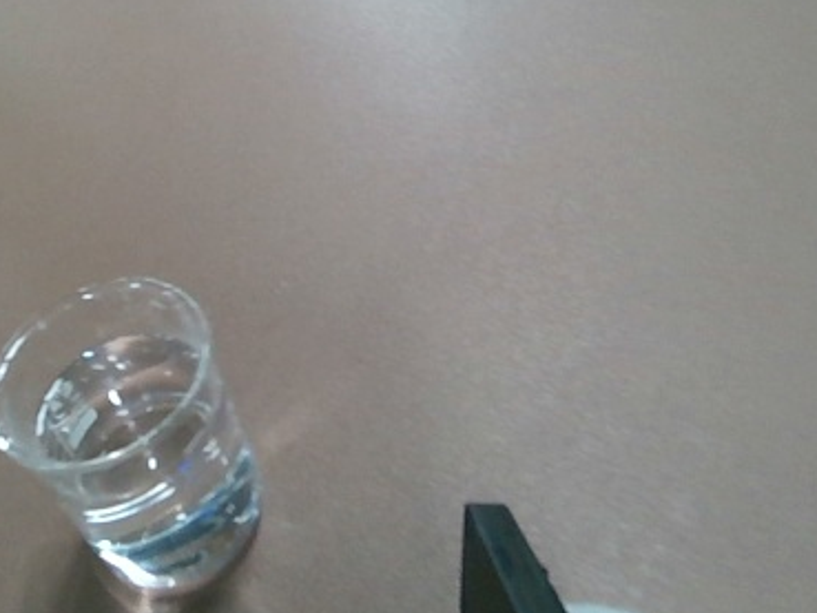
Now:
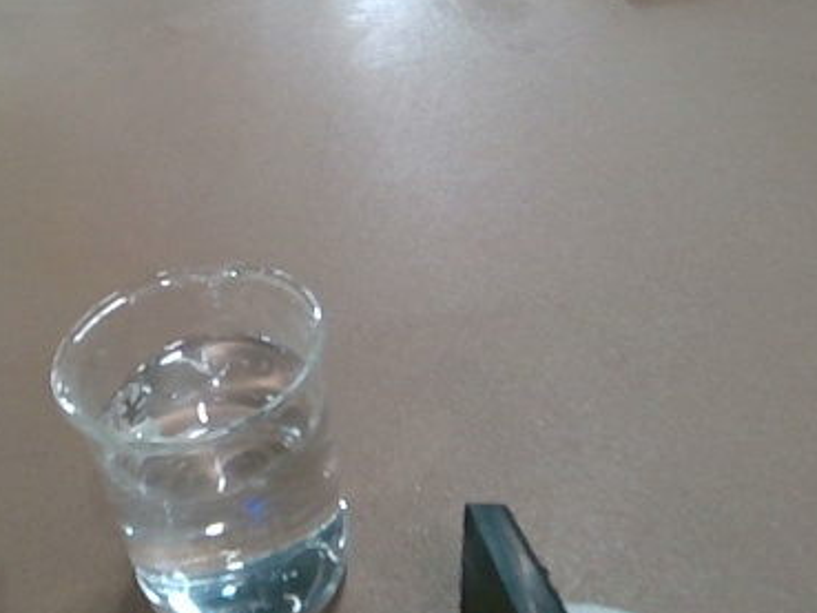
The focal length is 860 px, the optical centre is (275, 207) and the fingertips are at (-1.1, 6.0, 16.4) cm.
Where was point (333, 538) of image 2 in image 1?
[246, 493]
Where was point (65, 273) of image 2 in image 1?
[22, 232]
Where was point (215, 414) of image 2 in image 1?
[133, 397]
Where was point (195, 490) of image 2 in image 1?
[119, 481]
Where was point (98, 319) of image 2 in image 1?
[18, 348]
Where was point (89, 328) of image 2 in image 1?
[12, 358]
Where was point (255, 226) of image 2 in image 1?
[199, 174]
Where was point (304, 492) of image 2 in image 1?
[216, 465]
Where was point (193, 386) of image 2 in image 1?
[111, 377]
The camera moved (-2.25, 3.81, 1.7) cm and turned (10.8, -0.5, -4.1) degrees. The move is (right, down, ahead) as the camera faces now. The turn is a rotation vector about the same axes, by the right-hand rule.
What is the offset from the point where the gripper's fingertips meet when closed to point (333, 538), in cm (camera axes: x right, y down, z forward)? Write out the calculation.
Match in image 1: (246, 493)
Lens distortion: small
Corrected for the turn = (246, 493) rotated by (-10.8, 0.5, 4.1) degrees = (223, 684)
Disparity in y = 684 - 538 = 146 px
Pixels from centre = 684 - 207 = 477 px
Depth = (focal length * move down - pixels from centre * move ahead) / disparity = (860 * 3.81 - 477 * 1.7) / 146 = (3276.6 - 810.9) / 146 = 2465.7 / 146 = 16.9 cm
Right of the camera = (x - centre x) * depth / focal length = (333 - 275) * 16.9 / 860 = 1.1 cm
Down from the camera = (y - centre y) * depth / focal length = (538 - 207) * 16.9 / 860 = 6.5 cm
From the fingertips = (right, down, depth) - fingertips = (1.1, 6.5, 16.9) - (-1.1, 6.0, 16.4) = (2.2, 0.5, 0.5) cm
Would closing now pinch that exact spot? maybe
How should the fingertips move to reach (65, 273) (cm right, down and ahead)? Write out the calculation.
Match in image 1: (22, 232)
Lens distortion: small
Corrected for the turn = (22, 232) rotated by (-10.8, 0.5, 4.1) degrees = (18, 378)
Disparity in y = 378 - 273 = 105 px
Pixels from centre = 378 - 207 = 171 px
Depth = (focal length * move down - pixels from centre * move ahead) / disparity = (860 * 3.81 - 171 * 1.7) / 105 = (3276.6 - 290.7) / 105 = 2985.9 / 105 = 28.4 cm
Right of the camera = (x - centre x) * depth / focal length = (65 - 275) * 28.4 / 860 = -6.9 cm
Down from the camera = (y - centre y) * depth / focal length = (273 - 207) * 28.4 / 860 = 2.2 cm
From the fingertips = (right, down, depth) - fingertips = (-6.9, 2.2, 28.4) - (-1.1, 6.0, 16.4) = (-5.8, -3.8, 12.0) cm
Would closing now pinch that exact spot? no
